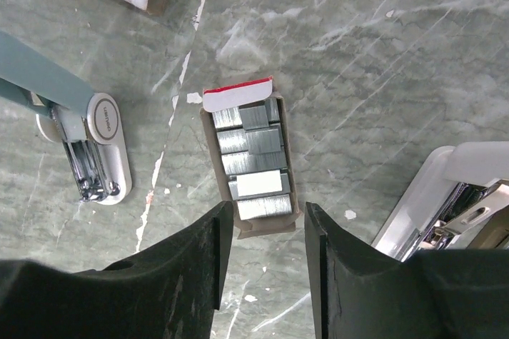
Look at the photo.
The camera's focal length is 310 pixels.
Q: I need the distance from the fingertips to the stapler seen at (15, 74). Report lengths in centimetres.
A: Around 10.9 cm to the stapler seen at (15, 74).
